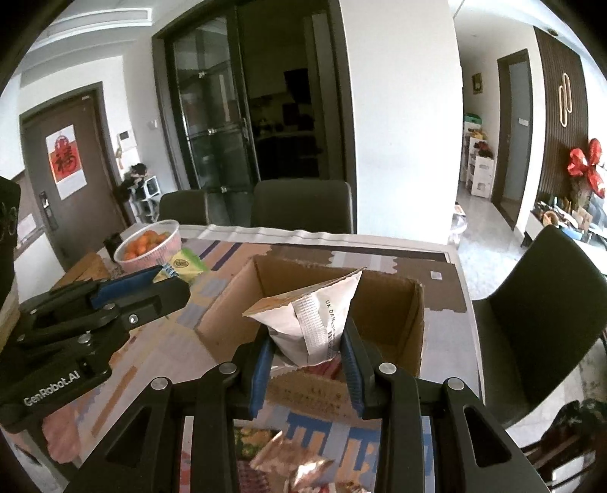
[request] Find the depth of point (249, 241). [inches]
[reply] I'd say 27.1 in.
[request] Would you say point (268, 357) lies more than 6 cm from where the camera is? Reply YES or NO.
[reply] YES.
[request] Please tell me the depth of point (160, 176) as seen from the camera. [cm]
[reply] Point (160, 176) sits about 181.1 cm away.
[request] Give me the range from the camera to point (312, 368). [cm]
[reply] The camera is 32.0 cm from point (312, 368).
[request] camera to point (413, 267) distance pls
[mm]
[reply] 509 mm or so.
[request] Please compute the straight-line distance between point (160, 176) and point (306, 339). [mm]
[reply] Approximately 2369 mm.
